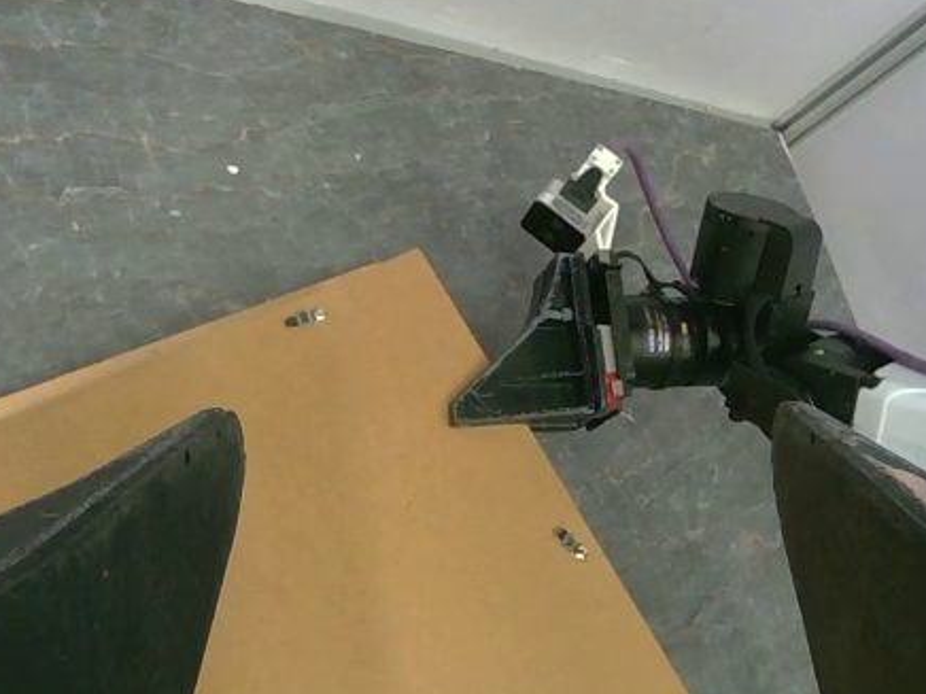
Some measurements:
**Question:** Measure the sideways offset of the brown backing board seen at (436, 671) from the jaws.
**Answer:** left by 3.7 cm

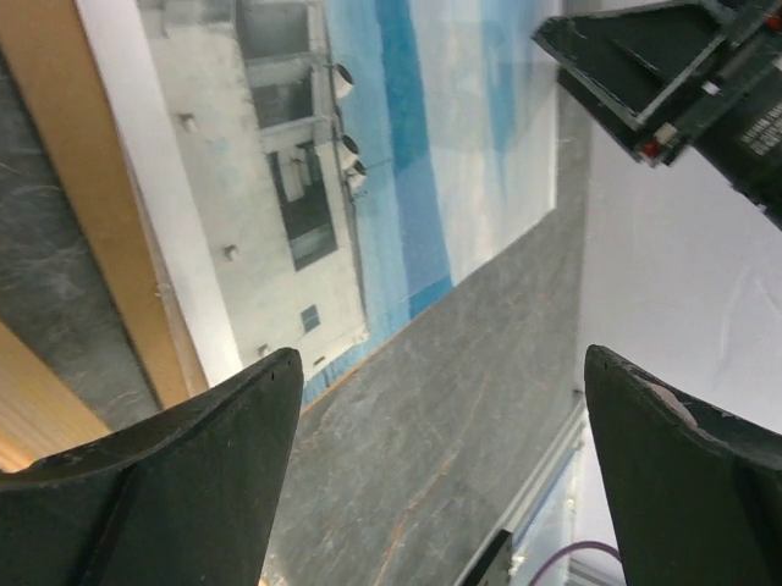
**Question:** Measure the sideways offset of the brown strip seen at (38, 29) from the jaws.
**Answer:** left by 9.0 cm

